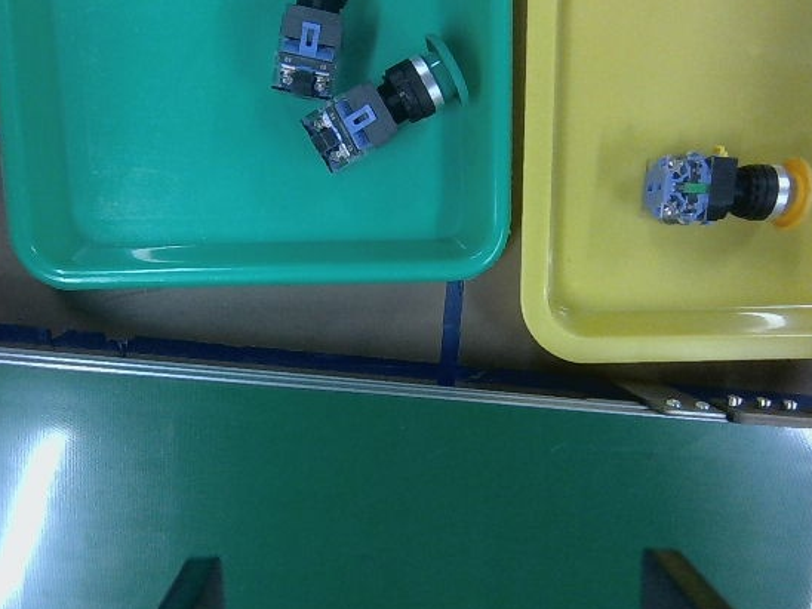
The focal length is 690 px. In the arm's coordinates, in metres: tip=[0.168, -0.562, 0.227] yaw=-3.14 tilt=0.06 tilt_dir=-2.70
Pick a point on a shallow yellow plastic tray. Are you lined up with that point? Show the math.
Shallow yellow plastic tray: pixel (651, 61)
Spot straight below the gripper: (385, 415)
Offset right in the image: about 0.148 m
Offset up in the image: about 0.174 m
Image right, in the arm's axes = (cos(yaw), sin(yaw)) = (cos(-3.14), sin(-3.14)) = (-1.000, -0.002)
Image up, in the arm's axes = (-sin(yaw), cos(yaw)) = (0.002, -1.000)
Move = offset right * image right + offset up * image up = 0.148 * (-1.000, -0.002) + 0.174 * (0.002, -1.000) = (-0.148, -0.174) m
New position = tip + move = (0.168, -0.562) + (-0.148, -0.174) = (0.020, -0.736) m
Length of the move = sqrt((-0.148)^2 + (-0.174)^2) = 0.228 m
Lined up (within 0.02 m)? 0.228 >= 0.02, so no
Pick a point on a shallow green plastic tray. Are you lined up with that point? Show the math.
Shallow green plastic tray: pixel (160, 168)
Spot straight below the gripper: (385, 415)
Offset right in the image: about -0.112 m
Offset up in the image: about 0.122 m
Image right, in the arm's axes = (cos(yaw), sin(yaw)) = (cos(-3.14), sin(-3.14)) = (-1.000, -0.002)
Image up, in the arm's axes = (-sin(yaw), cos(yaw)) = (0.002, -1.000)
Move = offset right * image right + offset up * image up = -0.112 * (-1.000, -0.002) + 0.122 * (0.002, -1.000) = (0.112, -0.122) m
New position = tip + move = (0.168, -0.562) + (0.112, -0.122) = (0.280, -0.684) m
Length of the move = sqrt(0.112^2 + (-0.122)^2) = 0.166 m
Lined up (within 0.02 m)? 0.166 >= 0.02, so no
